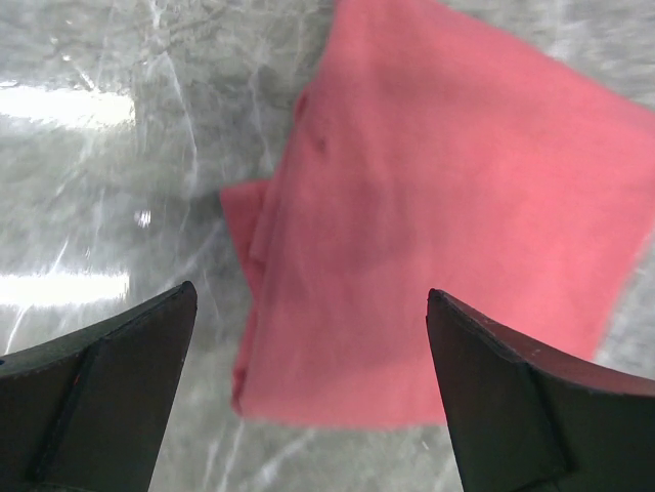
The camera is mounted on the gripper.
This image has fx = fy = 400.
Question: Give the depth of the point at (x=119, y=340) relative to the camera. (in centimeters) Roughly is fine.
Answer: 10cm

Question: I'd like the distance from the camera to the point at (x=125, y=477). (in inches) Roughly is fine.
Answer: 4in

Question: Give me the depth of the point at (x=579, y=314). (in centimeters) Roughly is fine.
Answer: 26cm

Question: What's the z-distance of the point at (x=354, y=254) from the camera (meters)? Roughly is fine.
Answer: 0.19m

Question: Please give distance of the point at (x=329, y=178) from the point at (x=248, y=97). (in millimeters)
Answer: 57mm

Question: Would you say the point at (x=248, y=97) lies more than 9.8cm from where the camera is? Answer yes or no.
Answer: yes

